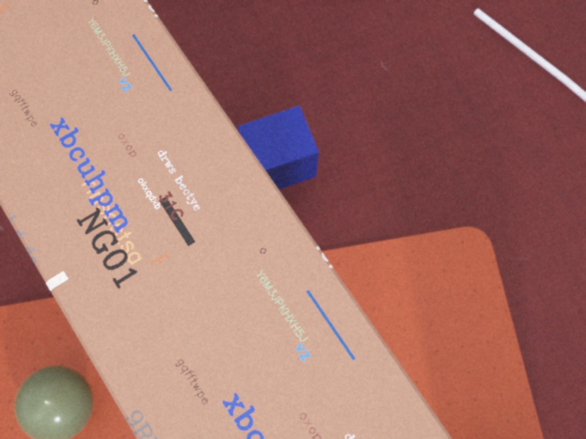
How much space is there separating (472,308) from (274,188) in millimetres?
294

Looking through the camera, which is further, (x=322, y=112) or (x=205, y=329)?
(x=322, y=112)

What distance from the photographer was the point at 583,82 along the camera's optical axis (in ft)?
1.64

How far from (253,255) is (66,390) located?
0.844 feet

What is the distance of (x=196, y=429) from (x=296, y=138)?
0.29 m

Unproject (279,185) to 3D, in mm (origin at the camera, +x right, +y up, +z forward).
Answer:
(-8, 20, 470)

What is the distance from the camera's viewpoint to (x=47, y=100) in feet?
0.63

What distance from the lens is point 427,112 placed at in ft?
1.62

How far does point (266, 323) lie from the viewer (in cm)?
17.7

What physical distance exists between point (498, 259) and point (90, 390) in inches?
9.49

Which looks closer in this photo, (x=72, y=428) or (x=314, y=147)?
(x=72, y=428)

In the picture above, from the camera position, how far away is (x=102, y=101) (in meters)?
0.19

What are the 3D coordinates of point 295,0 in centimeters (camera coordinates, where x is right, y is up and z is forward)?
(0.1, 14.3, 51.7)

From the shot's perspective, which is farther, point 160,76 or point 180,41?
point 180,41

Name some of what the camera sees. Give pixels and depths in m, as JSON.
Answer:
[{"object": "block", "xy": [283, 146], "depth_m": 0.444}]

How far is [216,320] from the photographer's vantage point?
177 millimetres

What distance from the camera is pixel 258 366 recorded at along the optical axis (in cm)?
17.4

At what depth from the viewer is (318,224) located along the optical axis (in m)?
0.47
